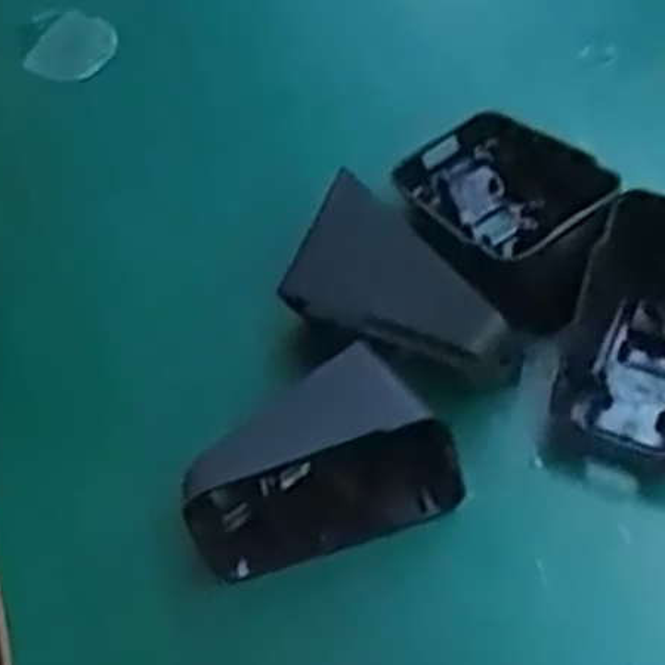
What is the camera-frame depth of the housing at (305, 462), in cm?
30.6
